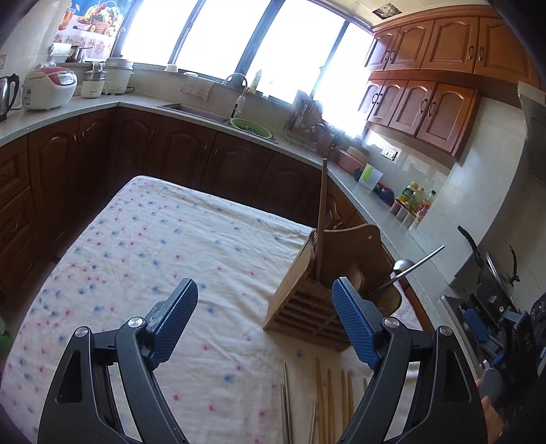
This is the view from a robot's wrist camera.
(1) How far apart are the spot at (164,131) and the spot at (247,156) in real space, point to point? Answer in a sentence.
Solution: The Euclidean distance from the spot at (164,131) to the spot at (247,156) measures 54cm.
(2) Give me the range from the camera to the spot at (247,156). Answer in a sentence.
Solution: The depth of the spot at (247,156) is 121cm.
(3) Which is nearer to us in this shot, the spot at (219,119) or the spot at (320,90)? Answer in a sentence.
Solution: Measured from the camera, the closer of the spot at (219,119) and the spot at (320,90) is the spot at (219,119).
